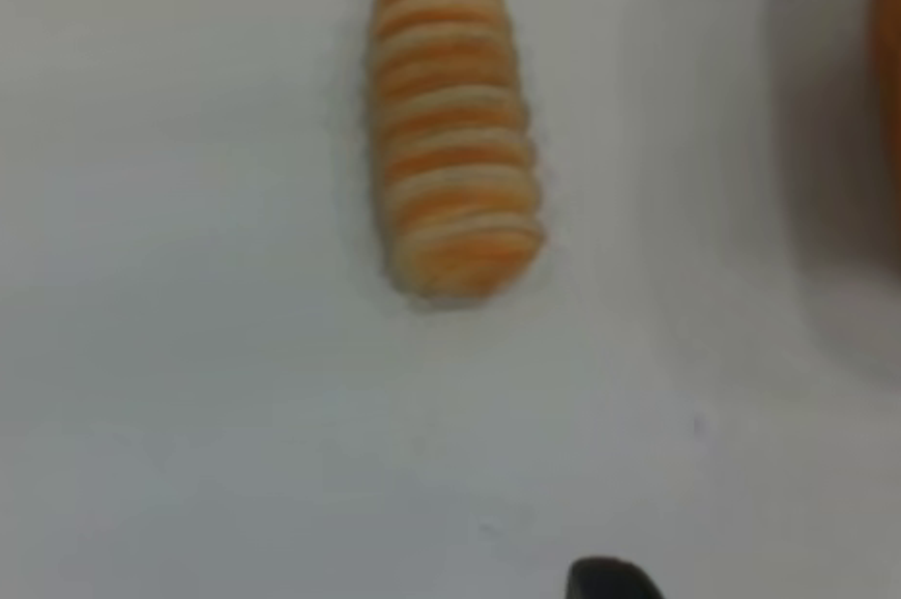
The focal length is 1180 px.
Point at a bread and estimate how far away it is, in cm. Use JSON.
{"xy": [449, 118], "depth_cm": 46.1}
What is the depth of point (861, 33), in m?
0.532
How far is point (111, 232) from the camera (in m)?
0.477
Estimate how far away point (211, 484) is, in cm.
44.1
